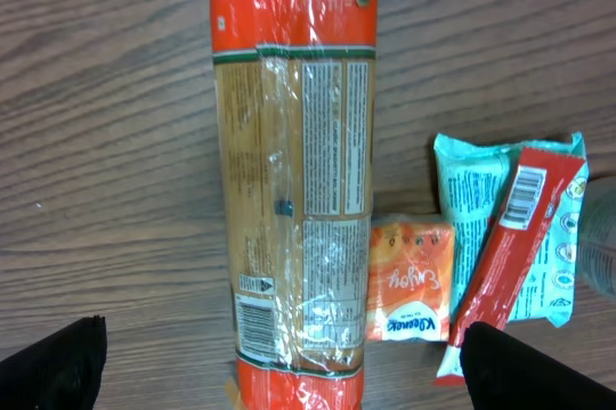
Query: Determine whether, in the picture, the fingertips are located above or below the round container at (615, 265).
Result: Below
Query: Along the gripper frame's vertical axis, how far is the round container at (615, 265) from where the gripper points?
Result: Down 31 mm
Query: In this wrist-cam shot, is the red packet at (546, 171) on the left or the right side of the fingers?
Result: Right
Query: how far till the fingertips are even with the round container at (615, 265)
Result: 79 mm
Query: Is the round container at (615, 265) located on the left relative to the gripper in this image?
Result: No
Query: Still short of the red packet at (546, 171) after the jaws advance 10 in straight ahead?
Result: No
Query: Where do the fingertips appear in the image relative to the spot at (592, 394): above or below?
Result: Above
